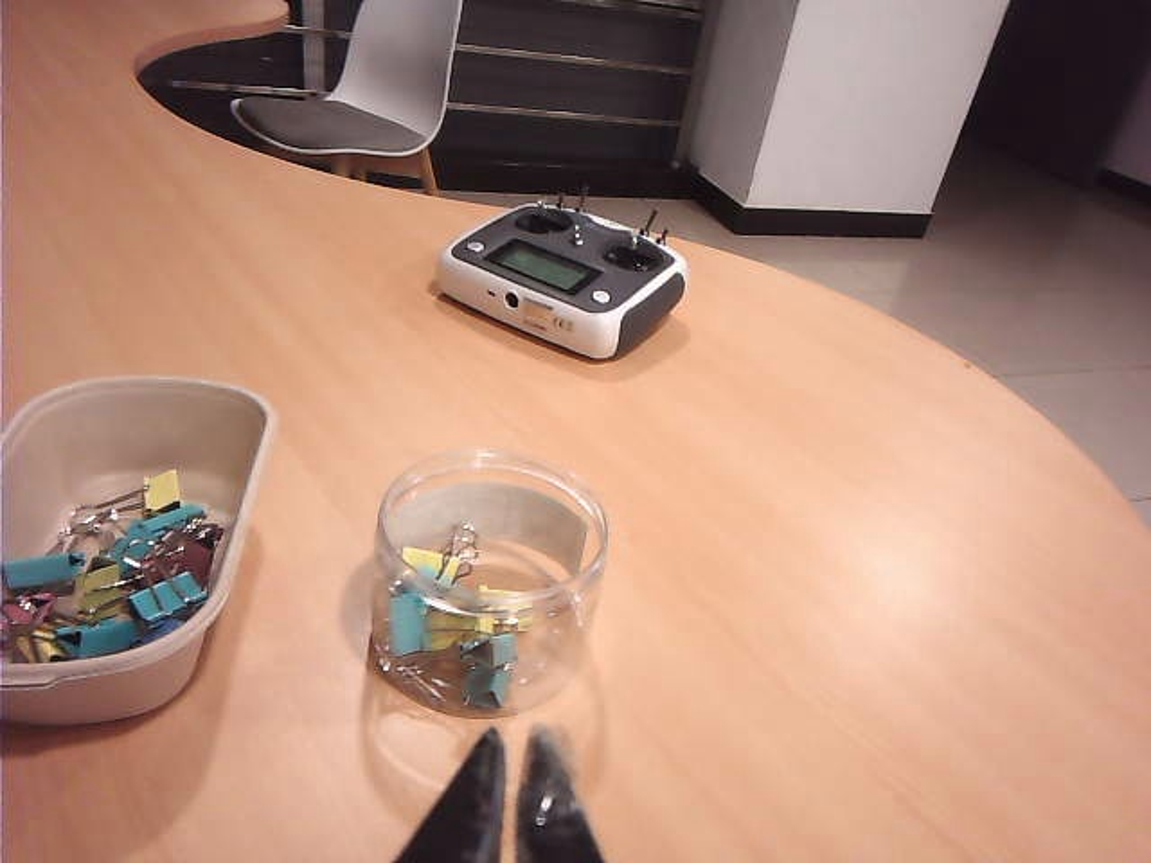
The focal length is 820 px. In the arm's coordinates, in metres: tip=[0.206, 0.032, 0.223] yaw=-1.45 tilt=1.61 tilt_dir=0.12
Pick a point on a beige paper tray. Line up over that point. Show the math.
Beige paper tray: pixel (85, 439)
Where the gripper would land: below the image
Offset right in the image ≈ -0.229 m
Offset up in the image ≈ 0.280 m
Image right, in the arm's axes = (cos(yaw), sin(yaw)) = (cos(-1.45), sin(-1.45)) = (0.121, -0.993)
Image up, in the arm's axes = (-sin(yaw), cos(yaw)) = (0.993, 0.121)
Move = offset right × image right + offset up × image up = -0.229 × (0.121, -0.993) + 0.280 × (0.993, 0.121) = (0.250, 0.261) m
Target = tip + move = (0.206, 0.032) + (0.250, 0.261) = (0.456, 0.293) m
Distance to move = √(0.250² + 0.261²) = 0.361 m
Lined up before the move (within 0.02 m)? 0.361 ≥ 0.02, so no
